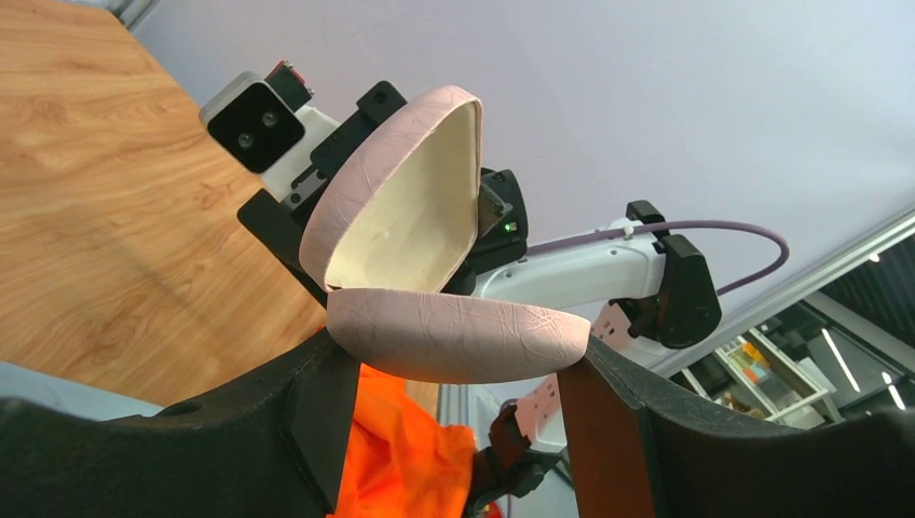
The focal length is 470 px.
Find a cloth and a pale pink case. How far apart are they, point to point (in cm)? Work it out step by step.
Cloth: pixel (408, 468), depth ≈ 53.7 cm
Pale pink case: pixel (429, 337), depth ≈ 9.0 cm
Difference across the image ≈ 23.1 cm
Depth difference = 53.7 - 9.0 = 44.7 cm
Distance = √(difference across the image² + depth difference²) = √(23.1² + 44.7²) = 50.3 cm
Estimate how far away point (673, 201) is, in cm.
78.3
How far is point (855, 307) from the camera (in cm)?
400.6
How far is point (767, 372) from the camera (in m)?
4.156
